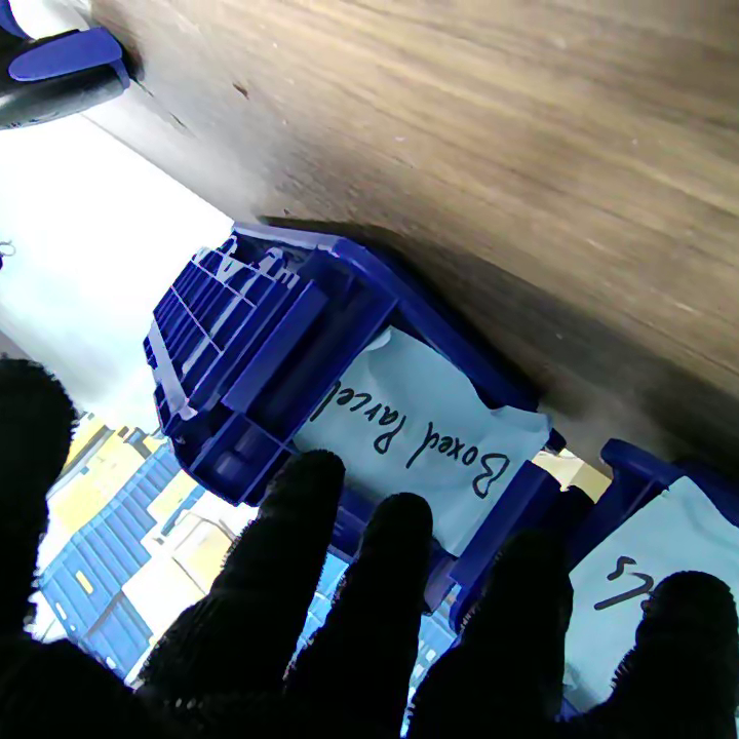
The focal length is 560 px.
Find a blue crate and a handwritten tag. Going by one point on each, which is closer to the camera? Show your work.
Blue crate: at (281, 301), depth ≈ 26.4 cm
Handwritten tag: at (419, 439), depth ≈ 31.5 cm
Depths: 26.4 < 31.5
Closer: blue crate
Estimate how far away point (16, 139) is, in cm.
83.2
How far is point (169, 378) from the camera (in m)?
0.331
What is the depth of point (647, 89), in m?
0.090
